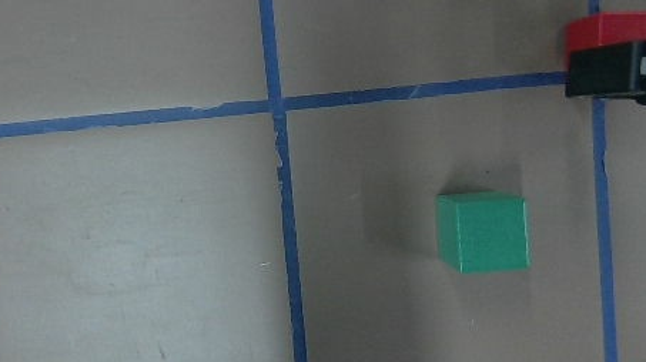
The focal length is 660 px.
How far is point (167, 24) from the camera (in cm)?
48.4
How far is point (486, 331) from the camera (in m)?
0.506
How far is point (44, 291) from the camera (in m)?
0.498
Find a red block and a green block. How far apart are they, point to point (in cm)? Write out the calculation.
Red block: pixel (601, 29), depth ≈ 44.2 cm
Green block: pixel (484, 238), depth ≈ 45.0 cm
Difference across the image ≈ 16.0 cm
Depth difference = 45.0 − 44.2 = 0.8 cm
Straight-line distance = √(difference across the image² + depth difference²) = √(16.0² + 0.8²) = 16.0 cm
